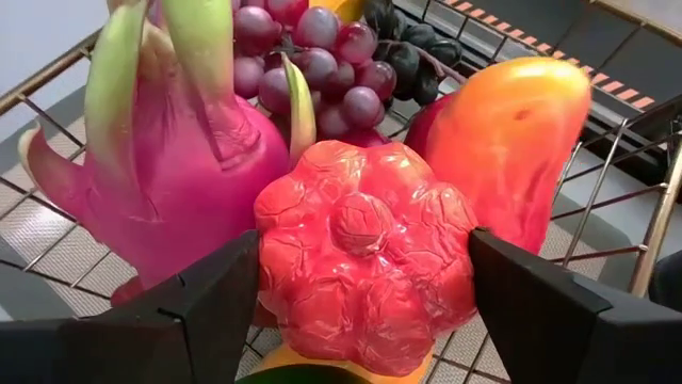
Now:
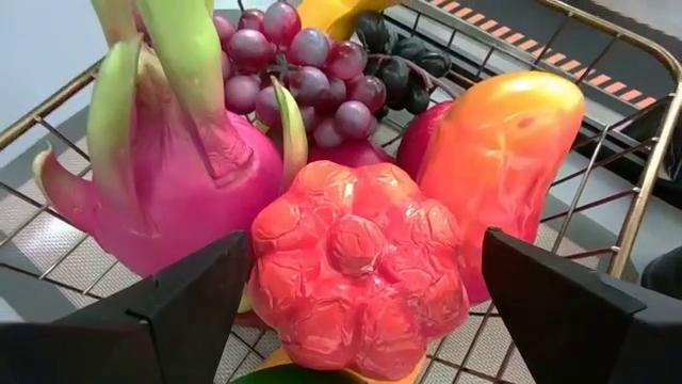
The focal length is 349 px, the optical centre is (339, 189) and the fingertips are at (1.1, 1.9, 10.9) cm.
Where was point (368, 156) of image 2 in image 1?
[375, 144]
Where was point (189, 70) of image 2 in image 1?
[198, 40]
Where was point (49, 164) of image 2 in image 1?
[37, 145]
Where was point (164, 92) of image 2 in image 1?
[169, 65]
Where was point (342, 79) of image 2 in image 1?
[351, 63]
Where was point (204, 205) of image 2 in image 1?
[208, 189]
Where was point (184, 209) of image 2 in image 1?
[187, 193]
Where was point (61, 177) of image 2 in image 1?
[50, 160]
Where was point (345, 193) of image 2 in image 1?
[353, 170]
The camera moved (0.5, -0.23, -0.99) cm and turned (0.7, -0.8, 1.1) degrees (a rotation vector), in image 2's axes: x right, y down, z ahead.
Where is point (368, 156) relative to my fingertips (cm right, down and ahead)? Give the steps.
Match in image 1: (375, 144)
Lens distortion: small
Corrected for the turn = (375, 144) rotated by (-0.7, 0.8, -1.1) degrees = (379, 148)
Disparity in x = 379 − 368 = 11 px
Pixels from centre = 379 − 339 = 40 px
Depth = (focal length × move right − pixels from centre × move ahead) ÷ disparity = (349 × 0.5 − 40 × (-0.99)) ÷ 11 = (174.5 − (-39.6)) ÷ 11 = 214.1 ÷ 11 = 19.5 cm
Right of the camera = (x − centre x) × depth ÷ focal length = (368 − 339) × 19.5 ÷ 349 = 1.6 cm
Down from the camera = (y − centre y) × depth ÷ focal length = (156 − 189) × 19.5 ÷ 349 = -1.8 cm
From the fingertips = (right, down, depth) − fingertips = (1.6, -1.8, 19.5) − (1.1, 1.9, 10.9) = (0.5, -3.7, 8.6) cm
Between the fingers? no
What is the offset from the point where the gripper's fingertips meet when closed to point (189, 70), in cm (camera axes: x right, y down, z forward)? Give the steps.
Match in image 1: (198, 40)
Lens distortion: small
Corrected for the turn = (198, 40) rotated by (-0.7, 0.8, -1.1) degrees = (202, 48)
Disparity in y = 48 − 70 = -22 px
Pixels from centre = 48 − 189 = -141 px
Depth = (focal length × move down − pixels from centre × move ahead) ÷ disparity = (349 × (-0.23) − (-141) × (-0.99)) ÷ (-22) = (-80.27 − 139.59) ÷ (-22) = -219.86 ÷ (-22) = 10.0 cm
Right of the camera = (x − centre x) × depth ÷ focal length = (189 − 339) × 10.0 ÷ 349 = -4.3 cm
Down from the camera = (y − centre y) × depth ÷ focal length = (70 − 189) × 10.0 ÷ 349 = -3.4 cm
From the fingertips = (right, down, depth) − fingertips = (-4.3, -3.4, 10.0) − (1.1, 1.9, 10.9) = (-5.4, -5.3, -0.9) cm
Between the fingers? no
